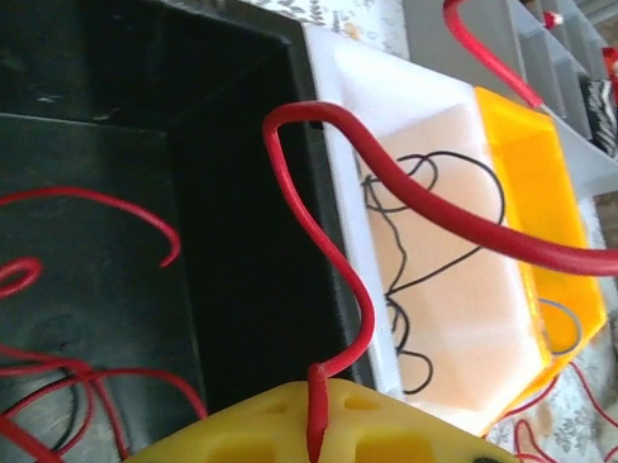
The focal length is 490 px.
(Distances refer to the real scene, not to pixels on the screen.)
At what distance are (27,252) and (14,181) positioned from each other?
0.02 metres

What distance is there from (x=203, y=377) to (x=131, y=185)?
0.08 meters

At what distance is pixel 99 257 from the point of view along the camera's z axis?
173 mm

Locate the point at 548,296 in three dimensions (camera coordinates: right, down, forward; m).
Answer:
(0.162, 0.044, 0.332)

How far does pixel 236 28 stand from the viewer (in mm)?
140

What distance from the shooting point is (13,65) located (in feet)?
0.44

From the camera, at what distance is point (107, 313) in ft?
0.56

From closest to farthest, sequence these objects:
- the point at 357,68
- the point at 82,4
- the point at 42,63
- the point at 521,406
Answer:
the point at 82,4, the point at 42,63, the point at 357,68, the point at 521,406

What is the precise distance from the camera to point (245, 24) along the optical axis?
0.462 ft

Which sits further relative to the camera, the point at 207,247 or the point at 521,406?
the point at 521,406

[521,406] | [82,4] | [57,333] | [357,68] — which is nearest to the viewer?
[82,4]

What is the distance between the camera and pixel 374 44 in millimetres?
343

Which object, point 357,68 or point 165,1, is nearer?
point 165,1

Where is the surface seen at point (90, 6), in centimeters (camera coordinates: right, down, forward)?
(-5.3, -5.4, 11.7)

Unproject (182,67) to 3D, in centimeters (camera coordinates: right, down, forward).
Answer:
(-4.0, -5.2, 15.4)

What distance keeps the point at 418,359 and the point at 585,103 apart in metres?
0.30

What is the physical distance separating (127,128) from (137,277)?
59 millimetres

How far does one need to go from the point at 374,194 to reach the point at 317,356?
5.39 inches

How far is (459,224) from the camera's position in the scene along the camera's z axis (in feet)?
0.20

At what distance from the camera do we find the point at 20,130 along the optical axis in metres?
0.16

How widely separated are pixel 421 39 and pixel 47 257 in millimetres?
311

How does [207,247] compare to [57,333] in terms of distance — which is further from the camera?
[207,247]

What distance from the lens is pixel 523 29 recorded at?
1.180 ft
